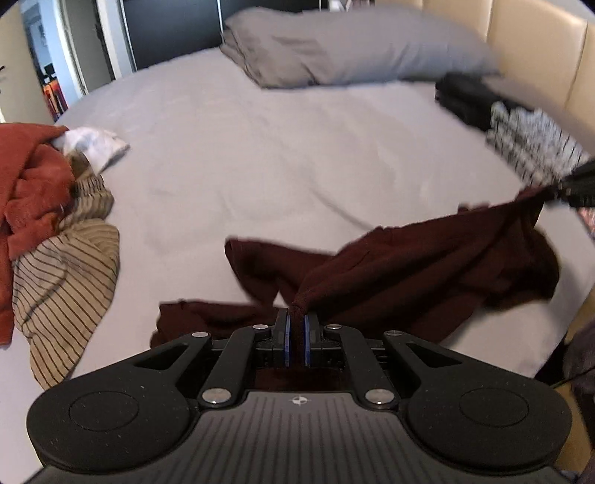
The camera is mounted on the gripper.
Prompt: dist the bed near (279, 149) to the maroon garment near (428, 276)?
Response: approx. 34.9 centimeters

Prompt: how far is the surface at (443, 190) from the surface at (318, 207) in real life
Response: approx. 20.5 centimeters

Prompt: The maroon garment near (428, 276) or the bed near (279, 149): which one is farther away from the camera?
Response: the bed

Prompt: In this picture, how far from the camera is the surface at (318, 207)?
Response: approx. 36.3 centimeters

Prompt: So how far away from us is the surface at (396, 22) in this picture?
Response: approx. 63.3 centimeters

Prompt: Distance from the surface at (132, 47) to the surface at (136, 175)?
Response: approx. 217.1 centimeters

Prompt: Of the surface at (493, 82) and the surface at (132, 47), which one is farther from the camera?
Response: the surface at (132, 47)

Prompt: depth check: the surface at (364, 373) vs the surface at (136, 175), which is farther
Response: the surface at (136, 175)

